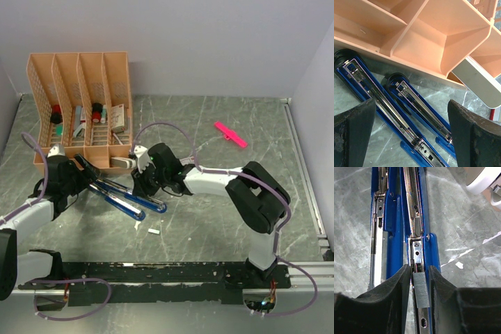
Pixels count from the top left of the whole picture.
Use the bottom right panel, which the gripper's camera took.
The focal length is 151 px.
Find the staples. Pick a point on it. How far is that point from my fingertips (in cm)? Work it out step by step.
Where the fingertips would meet: at (419, 268), depth: about 14.9 cm
Staples: at (420, 289), depth: about 14.1 cm
Ahead = object depth - fingertip depth = 14.1 - 14.9 = -0.8 cm
Right of the fingertips: about 0.1 cm
Down from the fingertips: about 1.9 cm
Total distance = sqrt(ahead^2 + right^2 + down^2) = sqrt((-0.8)^2 + 0.1^2 + 1.9^2) = 2.1 cm
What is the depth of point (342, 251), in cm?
21.9
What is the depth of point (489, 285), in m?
0.159
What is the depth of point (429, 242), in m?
0.164
